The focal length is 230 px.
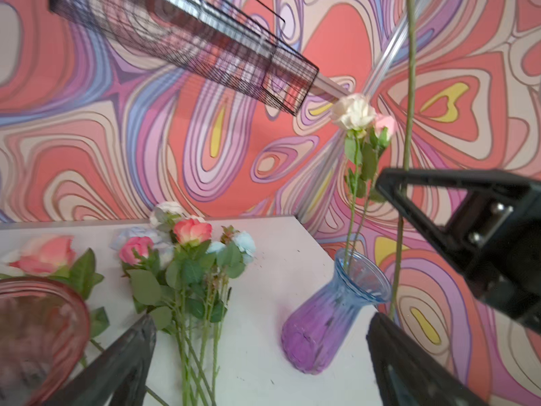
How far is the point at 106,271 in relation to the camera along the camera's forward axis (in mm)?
421

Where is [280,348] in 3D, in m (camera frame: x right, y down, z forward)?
(0.019, 0.270, 0.455)

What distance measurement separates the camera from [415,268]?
0.673 meters

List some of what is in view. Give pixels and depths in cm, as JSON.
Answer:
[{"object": "blue-purple vase", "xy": [330, 323], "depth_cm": 39.4}]

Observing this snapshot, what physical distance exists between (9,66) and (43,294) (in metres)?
0.381

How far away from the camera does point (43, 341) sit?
6.79 inches

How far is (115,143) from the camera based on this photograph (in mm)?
465

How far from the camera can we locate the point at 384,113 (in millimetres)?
745

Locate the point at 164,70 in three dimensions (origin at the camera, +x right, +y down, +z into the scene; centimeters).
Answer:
(-21.6, -25.2, 44.5)

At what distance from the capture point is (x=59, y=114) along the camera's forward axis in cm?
38.9

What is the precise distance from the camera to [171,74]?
456 mm

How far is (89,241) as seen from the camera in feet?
1.487

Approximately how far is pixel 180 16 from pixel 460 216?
515mm

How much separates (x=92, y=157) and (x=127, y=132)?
0.086 metres

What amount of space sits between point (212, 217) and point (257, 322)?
348 millimetres

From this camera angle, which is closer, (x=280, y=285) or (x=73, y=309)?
(x=73, y=309)

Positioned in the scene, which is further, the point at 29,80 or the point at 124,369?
the point at 29,80

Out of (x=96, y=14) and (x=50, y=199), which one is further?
(x=50, y=199)
